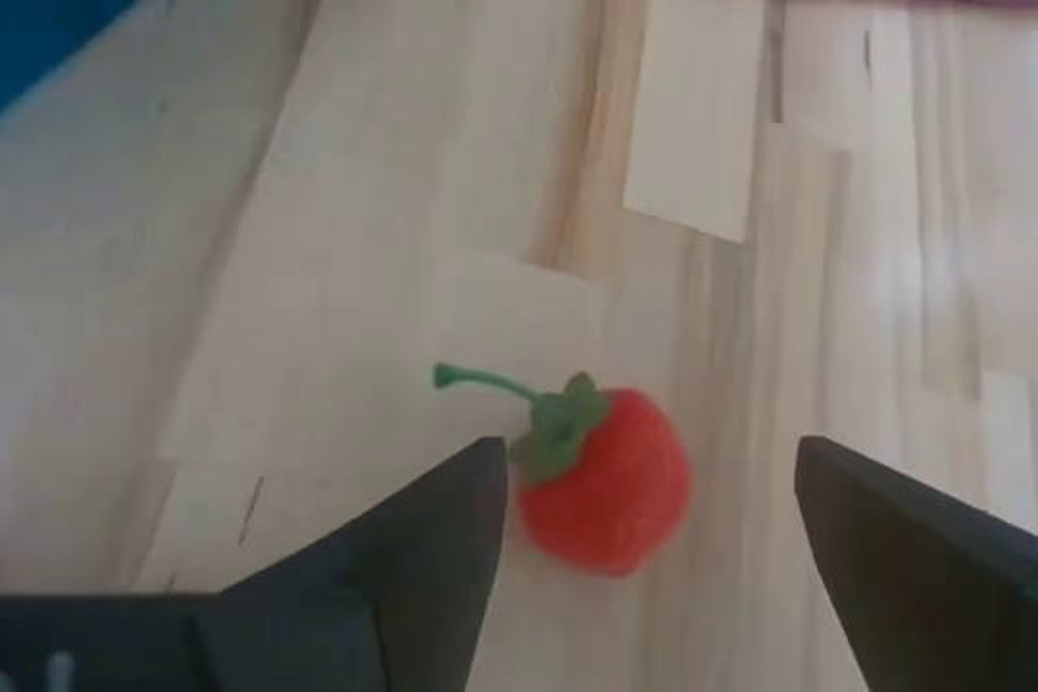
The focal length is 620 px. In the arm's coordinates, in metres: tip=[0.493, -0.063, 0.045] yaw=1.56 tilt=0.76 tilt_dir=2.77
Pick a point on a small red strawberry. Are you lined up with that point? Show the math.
Small red strawberry: at (606, 479)
Spot straight below the gripper: (615, 472)
Offset right in the picture ≈ -0.001 m
Offset up in the picture ≈ -0.002 m
Picture right, in the arm's axes = (cos(yaw), sin(yaw)) = (cos(1.56), sin(1.56)) = (0.011, 1.000)
Picture up, in the arm's axes = (-sin(yaw), cos(yaw)) = (-1.000, 0.011)
Move = offset right * picture right + offset up * picture up = -0.001 * (0.011, 1.000) + (-0.002) * (-1.000, 0.011) = (0.002, -0.001) m
Target = tip + move = (0.493, -0.063) + (0.002, -0.001) = (0.495, -0.064) m
Distance to move = sqrt(0.002^2 + (-0.001)^2) = 0.002 m
Lined up (within 0.02 m)? 0.002 < 0.02, so yes
